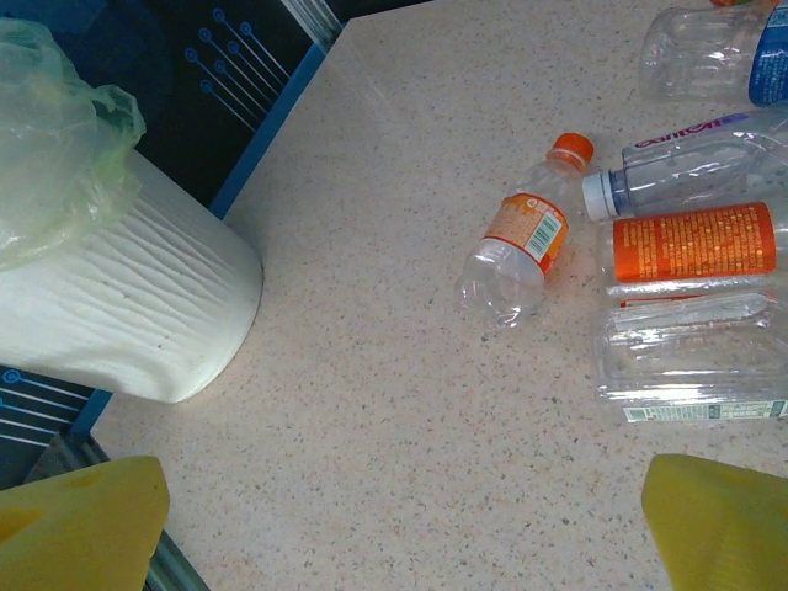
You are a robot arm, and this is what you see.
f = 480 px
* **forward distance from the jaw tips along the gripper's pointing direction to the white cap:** 25.8 cm.
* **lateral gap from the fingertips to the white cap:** Right 13.5 cm.
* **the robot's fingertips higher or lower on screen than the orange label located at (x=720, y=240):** Lower.
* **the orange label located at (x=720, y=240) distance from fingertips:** 24.2 cm.
